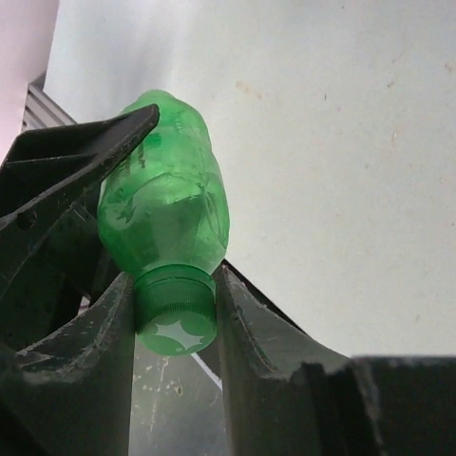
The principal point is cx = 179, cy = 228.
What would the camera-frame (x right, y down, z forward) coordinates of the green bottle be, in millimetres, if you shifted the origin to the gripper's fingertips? -6, -25, 11
